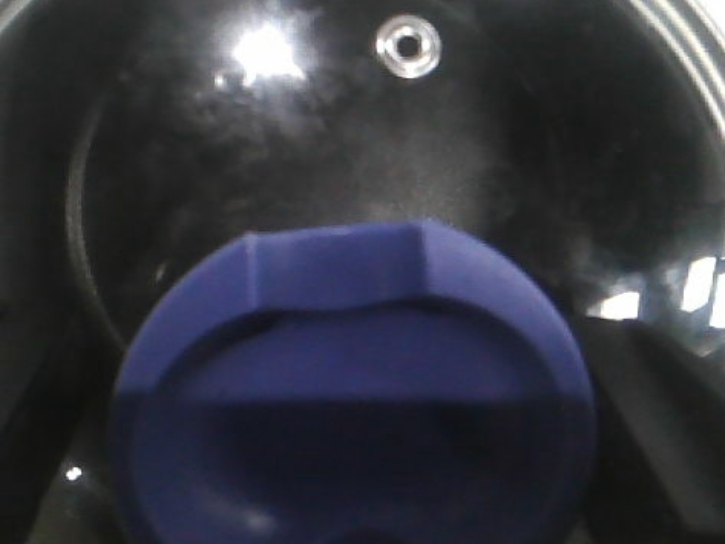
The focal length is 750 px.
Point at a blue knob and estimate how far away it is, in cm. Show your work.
Position in the image: (350, 416)
Edges: (112, 407), (593, 407)
Size in pixels = 593 − 112 = 481 px
Real size ≈ 5.3 cm
Distance from the camera = focal length × real size ÷ size in pixels = 750 × 5.3 ÷ 481 = 8.3 cm
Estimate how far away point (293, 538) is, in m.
0.09
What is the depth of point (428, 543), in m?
0.08
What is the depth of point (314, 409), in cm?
8.4
